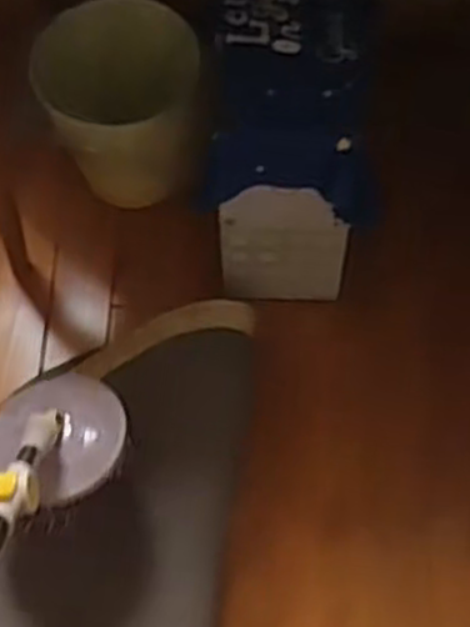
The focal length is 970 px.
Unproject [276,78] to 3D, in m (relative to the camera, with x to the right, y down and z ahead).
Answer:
(0.051, -0.282, 1.215)

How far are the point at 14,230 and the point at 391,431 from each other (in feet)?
2.210

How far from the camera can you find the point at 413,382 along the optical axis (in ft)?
4.630

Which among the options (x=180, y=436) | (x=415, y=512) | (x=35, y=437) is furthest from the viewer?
(x=415, y=512)

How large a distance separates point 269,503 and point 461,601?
11.99 inches

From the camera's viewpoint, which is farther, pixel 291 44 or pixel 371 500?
pixel 371 500

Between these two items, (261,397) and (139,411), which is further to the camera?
(261,397)

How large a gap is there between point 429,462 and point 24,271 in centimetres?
69.5

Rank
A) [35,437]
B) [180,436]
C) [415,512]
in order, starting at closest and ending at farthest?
[35,437] < [180,436] < [415,512]

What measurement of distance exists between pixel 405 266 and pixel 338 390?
20.4 cm

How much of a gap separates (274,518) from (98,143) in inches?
23.91

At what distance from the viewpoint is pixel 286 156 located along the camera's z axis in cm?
121.4

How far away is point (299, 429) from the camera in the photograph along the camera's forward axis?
1423mm

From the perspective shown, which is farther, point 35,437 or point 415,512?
point 415,512

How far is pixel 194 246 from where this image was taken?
1.436 m

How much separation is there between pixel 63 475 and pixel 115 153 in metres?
0.569

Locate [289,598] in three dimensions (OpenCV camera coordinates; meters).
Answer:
(0.075, 0.391, 1.292)

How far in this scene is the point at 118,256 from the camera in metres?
1.531

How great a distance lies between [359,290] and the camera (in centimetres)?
143.8

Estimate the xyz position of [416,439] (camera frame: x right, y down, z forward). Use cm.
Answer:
(26.6, 18.4, 140.4)

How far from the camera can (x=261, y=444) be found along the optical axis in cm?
142.2

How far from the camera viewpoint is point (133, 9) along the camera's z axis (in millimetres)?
1385

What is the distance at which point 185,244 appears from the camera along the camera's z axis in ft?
4.827
